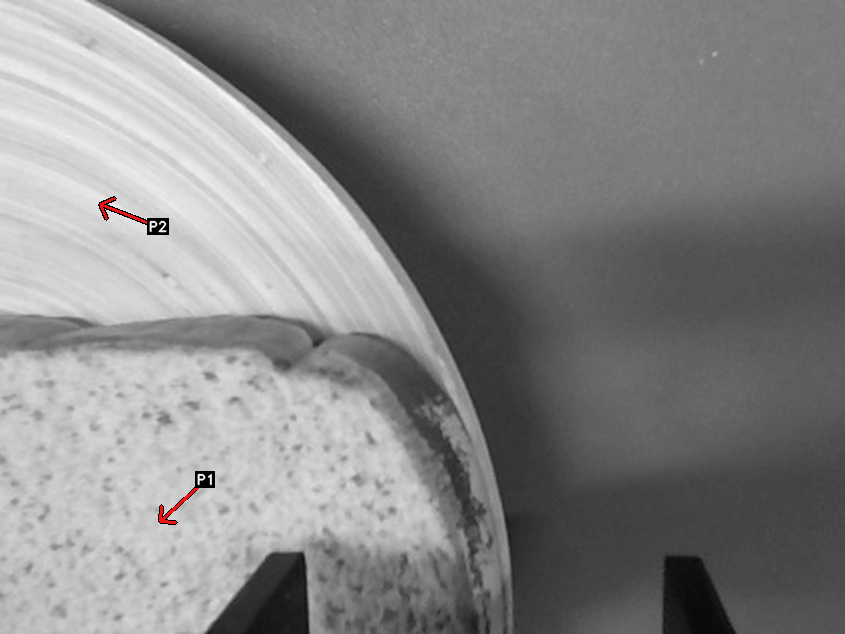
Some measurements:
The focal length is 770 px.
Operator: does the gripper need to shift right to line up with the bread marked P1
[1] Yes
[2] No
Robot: 2
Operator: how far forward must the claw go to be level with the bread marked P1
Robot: 0.008 m.
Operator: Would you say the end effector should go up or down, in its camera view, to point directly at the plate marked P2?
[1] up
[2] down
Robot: 1
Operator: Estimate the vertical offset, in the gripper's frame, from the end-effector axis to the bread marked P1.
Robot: 0.011 m up.
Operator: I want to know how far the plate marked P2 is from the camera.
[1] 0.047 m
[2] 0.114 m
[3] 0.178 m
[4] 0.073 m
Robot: 3
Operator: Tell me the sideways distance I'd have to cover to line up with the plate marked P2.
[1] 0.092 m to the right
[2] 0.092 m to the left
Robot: 2
